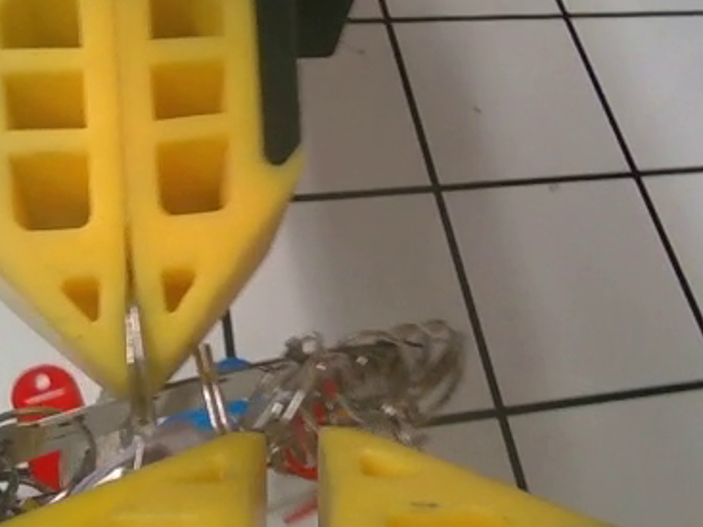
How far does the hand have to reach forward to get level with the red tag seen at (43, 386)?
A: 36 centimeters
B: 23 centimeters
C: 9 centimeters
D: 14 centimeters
D
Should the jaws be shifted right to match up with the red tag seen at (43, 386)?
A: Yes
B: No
B
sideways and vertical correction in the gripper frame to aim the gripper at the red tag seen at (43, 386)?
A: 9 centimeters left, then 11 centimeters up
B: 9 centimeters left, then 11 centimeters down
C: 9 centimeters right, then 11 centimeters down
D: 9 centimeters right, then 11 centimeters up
B
